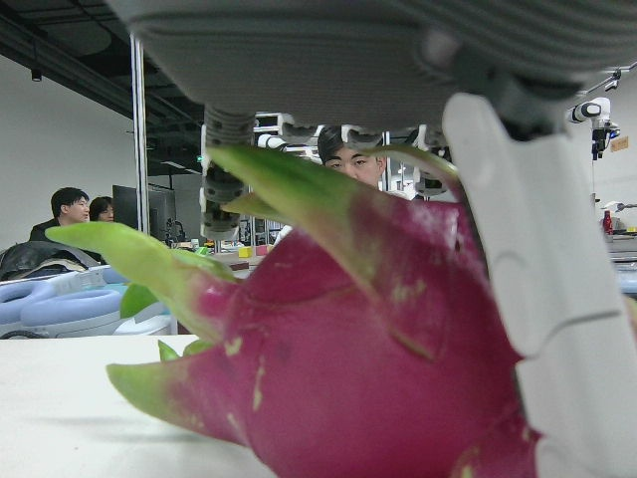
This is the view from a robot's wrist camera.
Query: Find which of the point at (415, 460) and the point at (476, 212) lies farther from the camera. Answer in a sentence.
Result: Of the point at (415, 460) and the point at (476, 212), the more distant from the viewpoint is the point at (415, 460).
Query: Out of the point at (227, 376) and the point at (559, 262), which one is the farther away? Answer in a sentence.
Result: For the point at (227, 376) versus the point at (559, 262), the deeper object is the point at (227, 376).
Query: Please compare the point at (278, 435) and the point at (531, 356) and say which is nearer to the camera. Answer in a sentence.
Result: Out of the point at (278, 435) and the point at (531, 356), closest to the camera is the point at (531, 356).
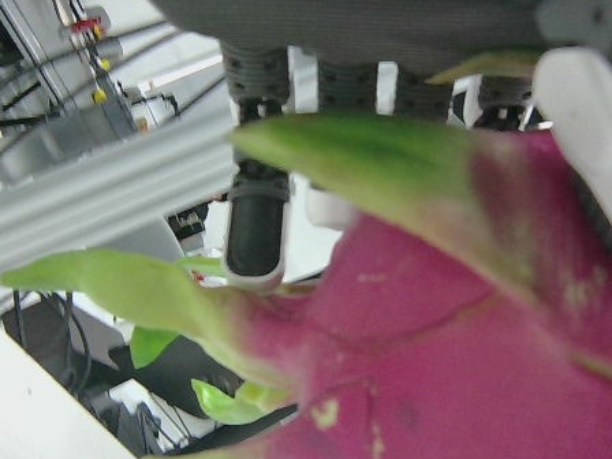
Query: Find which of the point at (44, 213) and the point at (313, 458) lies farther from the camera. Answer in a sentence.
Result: Of the point at (44, 213) and the point at (313, 458), the more distant from the viewpoint is the point at (44, 213).
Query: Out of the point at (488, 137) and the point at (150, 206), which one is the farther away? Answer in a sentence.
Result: For the point at (488, 137) versus the point at (150, 206), the deeper object is the point at (150, 206).
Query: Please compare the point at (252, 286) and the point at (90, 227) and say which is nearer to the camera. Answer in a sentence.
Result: Out of the point at (252, 286) and the point at (90, 227), closest to the camera is the point at (252, 286).
